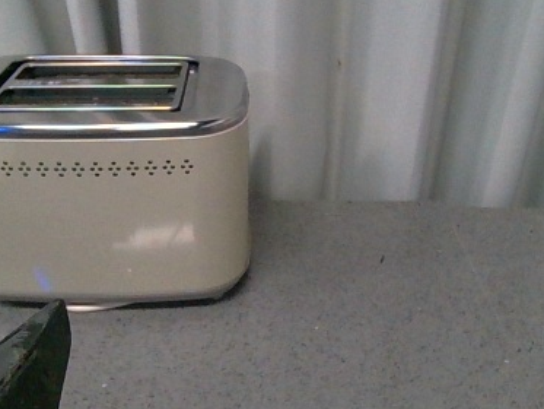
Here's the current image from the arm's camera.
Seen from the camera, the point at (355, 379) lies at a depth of 0.45 m.
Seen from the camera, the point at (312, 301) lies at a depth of 0.53 m.
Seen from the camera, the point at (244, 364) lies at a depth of 0.46 m.
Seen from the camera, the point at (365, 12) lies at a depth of 0.60 m.
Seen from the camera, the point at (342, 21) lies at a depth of 0.61 m.
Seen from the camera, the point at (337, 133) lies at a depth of 0.68 m.
